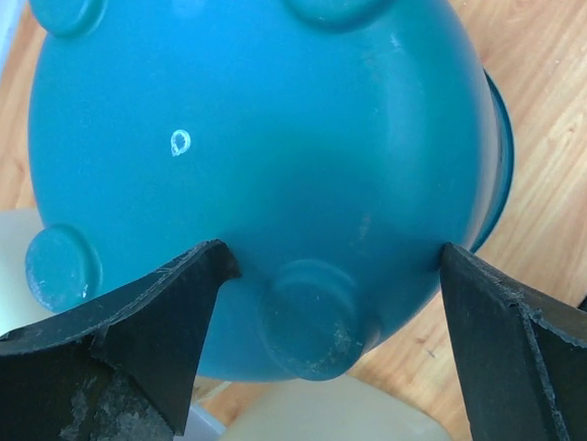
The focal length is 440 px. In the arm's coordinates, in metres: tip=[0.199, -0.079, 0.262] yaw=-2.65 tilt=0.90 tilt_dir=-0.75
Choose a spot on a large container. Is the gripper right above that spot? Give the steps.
Large container: pixel (269, 116)
Spot straight below the gripper: (328, 253)
Gap right in the image ≈ -0.017 m
Gap up in the image ≈ 0.045 m
Image right, in the arm's axes = (cos(yaw), sin(yaw)) = (cos(-2.65), sin(-2.65)) = (-0.882, -0.472)
Image up, in the arm's axes = (-sin(yaw), cos(yaw)) = (0.472, -0.882)
Move = gap right × image right + gap up × image up = -0.017 × (-0.882, -0.472) + 0.045 × (0.472, -0.882) = (0.036, -0.032) m
Target = tip + move = (0.199, -0.079) + (0.036, -0.032) = (0.235, -0.111) m
Distance to move = √(0.036² + (-0.032)²) = 0.048 m
Lined up (within 0.02 m)? 0.048 ≥ 0.02, so no
